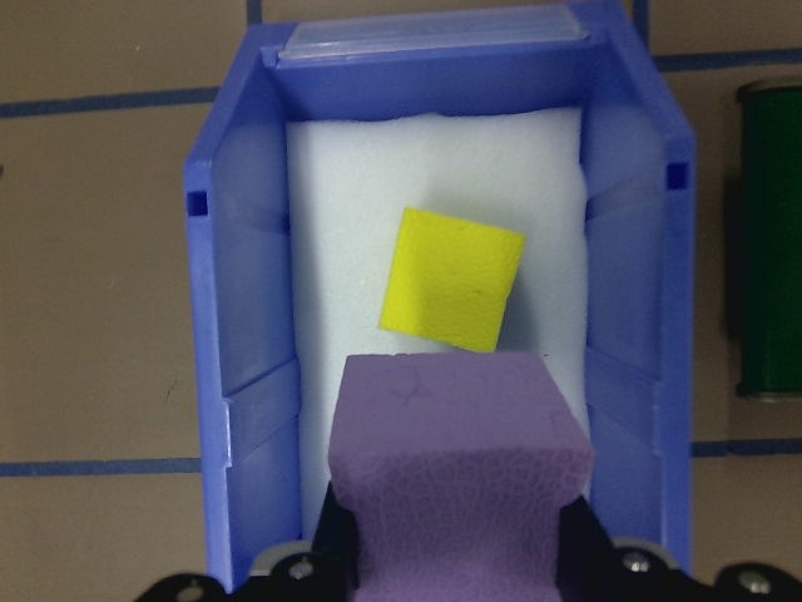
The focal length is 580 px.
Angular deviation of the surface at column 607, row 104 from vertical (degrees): 2°
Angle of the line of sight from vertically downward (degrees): 6°
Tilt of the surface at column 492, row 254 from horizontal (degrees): 2°
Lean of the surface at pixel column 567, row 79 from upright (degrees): 26°
